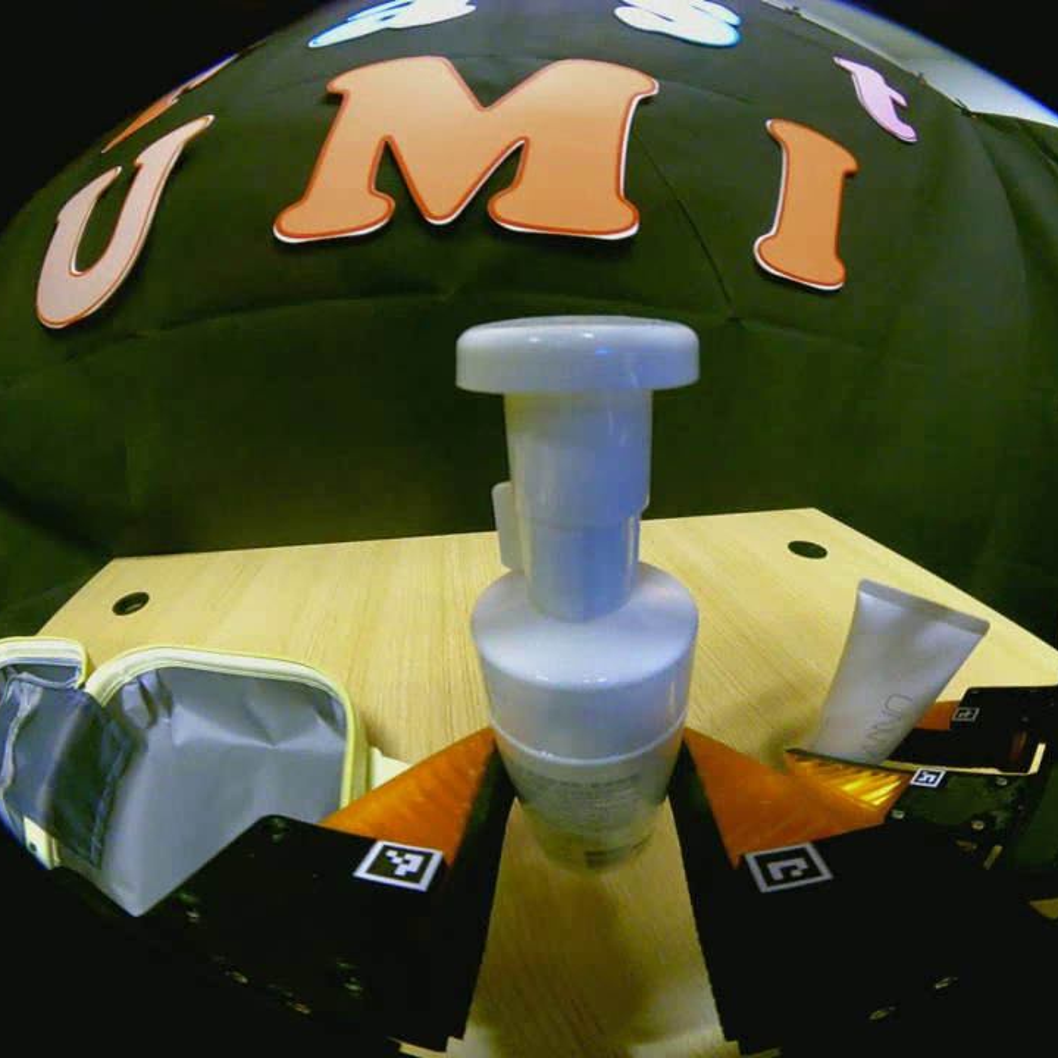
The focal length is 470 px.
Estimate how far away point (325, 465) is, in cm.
48.2
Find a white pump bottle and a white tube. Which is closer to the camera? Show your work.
White pump bottle: at (585, 619), depth ≈ 8.9 cm
White tube: at (911, 641), depth ≈ 15.6 cm
Depths: 8.9 < 15.6
Closer to the camera: white pump bottle
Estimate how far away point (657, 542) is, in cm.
58.9
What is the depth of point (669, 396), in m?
0.555
